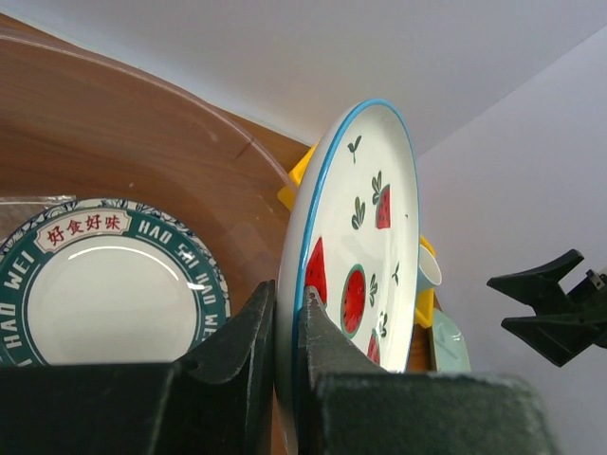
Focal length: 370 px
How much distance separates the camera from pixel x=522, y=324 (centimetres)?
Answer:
Close to 44.7 centimetres.
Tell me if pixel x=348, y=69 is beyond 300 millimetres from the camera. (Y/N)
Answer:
Y
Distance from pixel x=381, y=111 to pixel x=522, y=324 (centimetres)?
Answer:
Close to 37.7 centimetres.
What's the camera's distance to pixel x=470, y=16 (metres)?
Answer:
The camera is 0.662 metres from pixel x=470, y=16.
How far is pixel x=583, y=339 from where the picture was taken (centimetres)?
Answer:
Estimated at 42.5 centimetres.
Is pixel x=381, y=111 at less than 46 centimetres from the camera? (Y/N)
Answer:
Y
